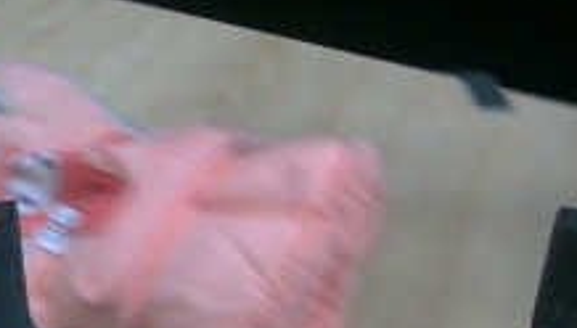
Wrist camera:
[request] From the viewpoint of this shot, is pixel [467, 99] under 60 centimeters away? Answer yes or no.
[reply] yes
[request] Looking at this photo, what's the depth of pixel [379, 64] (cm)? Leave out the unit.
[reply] 42.4
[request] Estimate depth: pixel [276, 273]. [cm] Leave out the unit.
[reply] 15.4
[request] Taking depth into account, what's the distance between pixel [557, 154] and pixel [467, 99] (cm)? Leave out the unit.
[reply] 6.9
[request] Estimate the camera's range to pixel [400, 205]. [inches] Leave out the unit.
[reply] 12.2
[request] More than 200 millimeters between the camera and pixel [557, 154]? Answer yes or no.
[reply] yes
